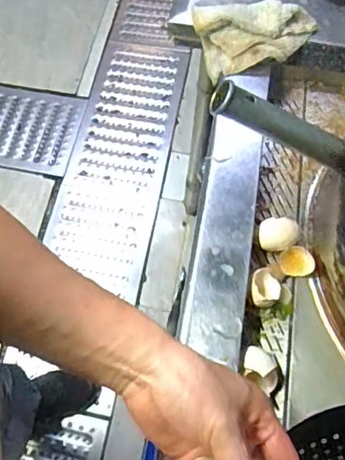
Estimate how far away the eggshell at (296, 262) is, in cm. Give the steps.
Endpoints: (277, 262), (315, 262)
Actual size ≈ 4.6 cm
Size in the image = 315 - 277 = 38 px
Focal length ≈ 520 px
Depth = focal length * actual size / size in the image = 520 * 4.6 / 38 = 62.9 cm
